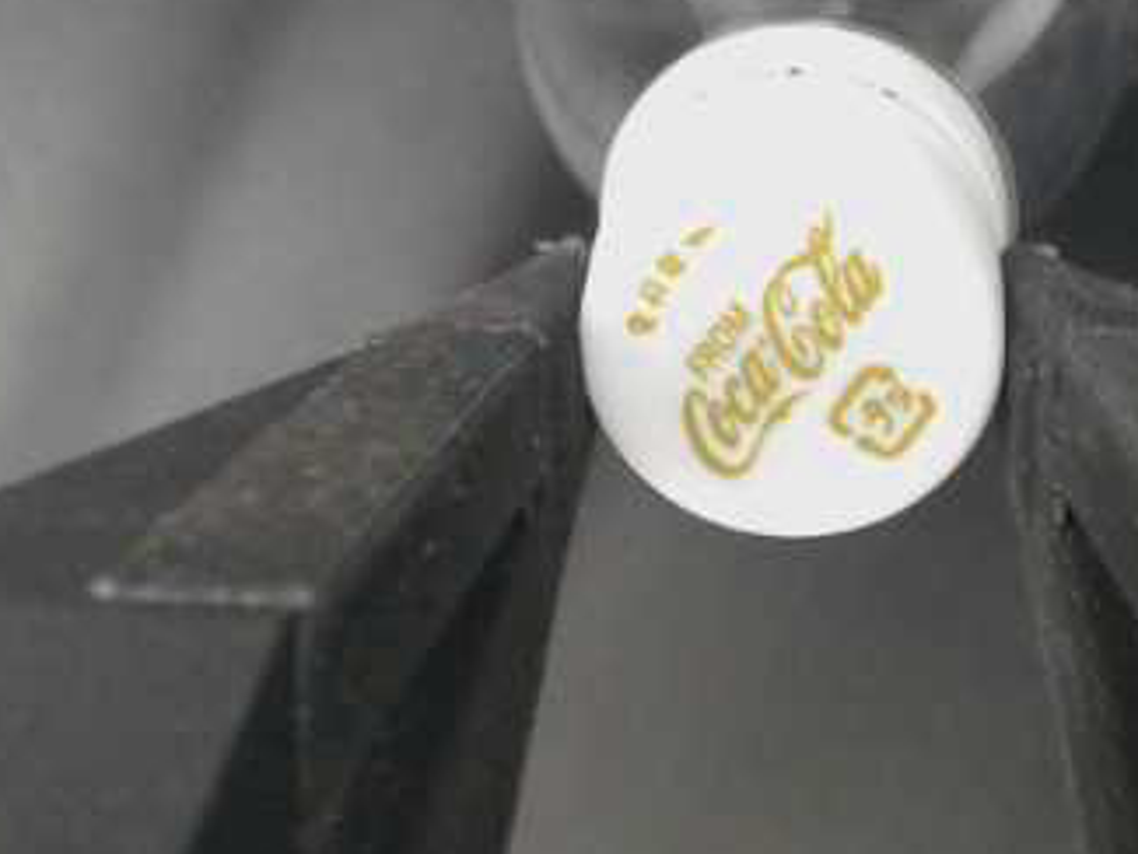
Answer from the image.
- width across the white bottle cap: 2.8 cm.
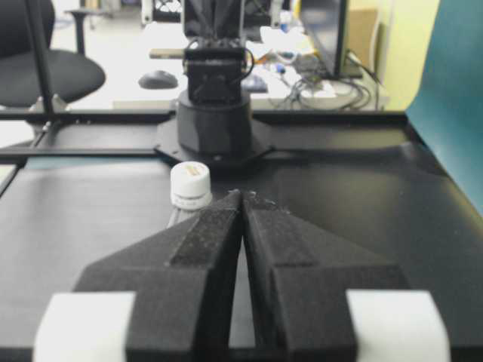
- width across the cap: 3.3 cm.
